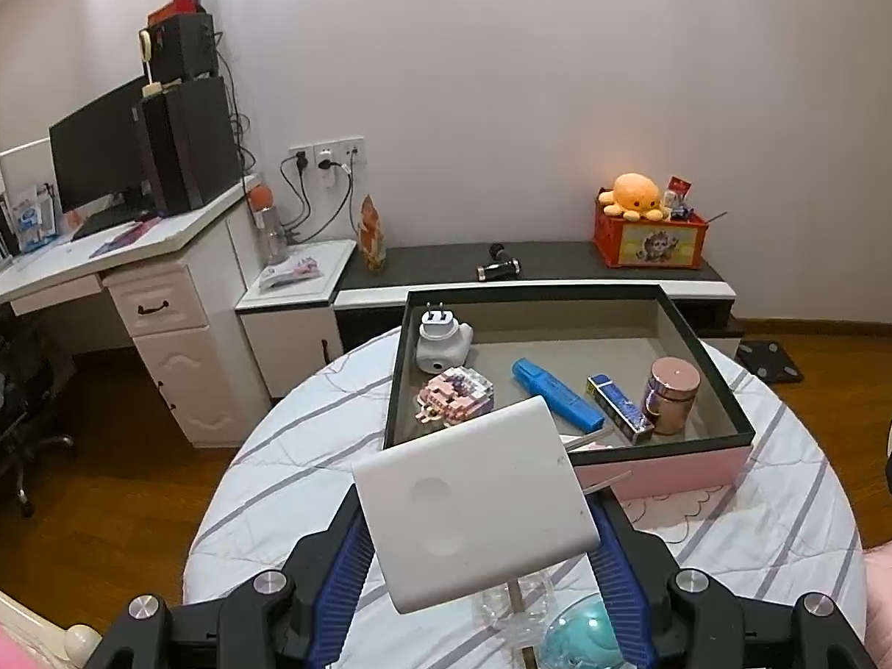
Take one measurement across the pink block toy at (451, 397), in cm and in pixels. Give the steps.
Real span ≈ 6.0 cm
Opposite edges: (418, 409), (491, 383)
Apparent span = √((491 - 418)² + (409 - 383)²) = 77 px
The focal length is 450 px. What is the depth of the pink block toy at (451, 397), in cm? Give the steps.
Distance = focal length · real span / apparent span = 450 · 6.0 / 77 = 35.1 cm
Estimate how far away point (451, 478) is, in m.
0.099
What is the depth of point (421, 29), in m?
1.019
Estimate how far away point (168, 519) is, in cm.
108.8
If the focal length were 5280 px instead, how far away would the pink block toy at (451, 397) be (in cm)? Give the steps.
Distance = focal length · real span / apparent span = 5280 · 6.0 / 77 = 411.4 cm
